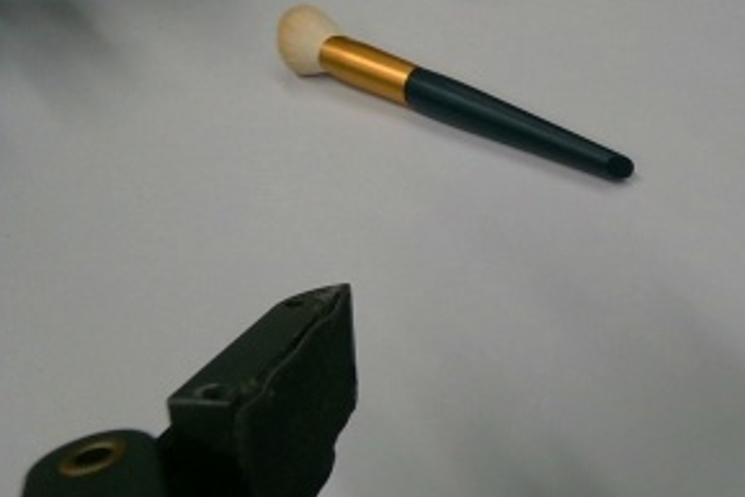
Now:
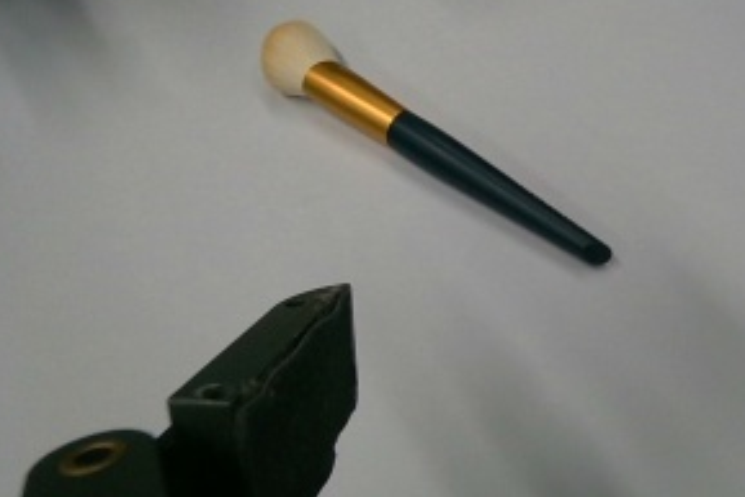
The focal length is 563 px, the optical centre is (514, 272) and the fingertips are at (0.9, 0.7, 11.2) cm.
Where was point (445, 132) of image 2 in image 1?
[459, 80]
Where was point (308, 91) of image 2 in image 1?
[323, 63]
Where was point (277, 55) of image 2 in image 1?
[292, 31]
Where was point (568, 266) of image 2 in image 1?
[590, 185]
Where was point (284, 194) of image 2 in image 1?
[306, 155]
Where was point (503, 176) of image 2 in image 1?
[519, 110]
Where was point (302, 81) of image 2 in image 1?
[318, 54]
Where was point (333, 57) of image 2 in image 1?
[344, 34]
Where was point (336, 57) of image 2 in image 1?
[346, 34]
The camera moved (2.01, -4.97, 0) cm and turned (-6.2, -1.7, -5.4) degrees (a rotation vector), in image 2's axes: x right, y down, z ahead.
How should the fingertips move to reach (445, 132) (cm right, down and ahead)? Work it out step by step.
Same point in image 1: (459, 80)
Lens distortion: small
Without the rotation = (459, 80) rotated by (6.2, 1.7, 5.4) degrees = (496, 6)
Parallax in y = 6 - 132 = -126 px
Pixels from centre = 6 - 272 = -266 px
Depth = (focal length * move down - pixels from centre * move ahead) / parallax = (563 * (-4.97) - (-266) * 0) / (-126) = (-2798.11 - 0) / (-126) = -2798.11 / (-126) = 22.2 cm
Right of the camera = (x - centre x) * depth / focal length = (445 - 514) * 22.2 / 563 = -2.7 cm
Down from the camera = (y - centre y) * depth / focal length = (132 - 272) * 22.2 / 563 = -5.5 cm
From the fingertips = (right, down, depth) - fingertips = (-2.7, -5.5, 22.2) - (0.9, 0.7, 11.2) = (-3.6, -6.2, 11.0) cm
Between the fingers? no
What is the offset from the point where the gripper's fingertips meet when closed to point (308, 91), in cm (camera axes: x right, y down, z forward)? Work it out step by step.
Same point in image 1: (323, 63)
Lens distortion: small
Without the rotation = (323, 63) rotated by (6.2, 1.7, 5.4) degrees = (357, -24)
Parallax in y = -24 - 91 = -115 px
Pixels from centre = -24 - 272 = -296 px
Depth = (focal length * move down - pixels from centre * move ahead) / parallax = (563 * (-4.97) - (-296) * 0) / (-115) = (-2798.11 - 0) / (-115) = -2798.11 / (-115) = 24.3 cm
Right of the camera = (x - centre x) * depth / focal length = (308 - 514) * 24.3 / 563 = -8.9 cm
Down from the camera = (y - centre y) * depth / focal length = (91 - 272) * 24.3 / 563 = -7.8 cm
From the fingertips = (right, down, depth) - fingertips = (-8.9, -7.8, 24.3) - (0.9, 0.7, 11.2) = (-9.8, -8.5, 13.1) cm
Between the fingers? no
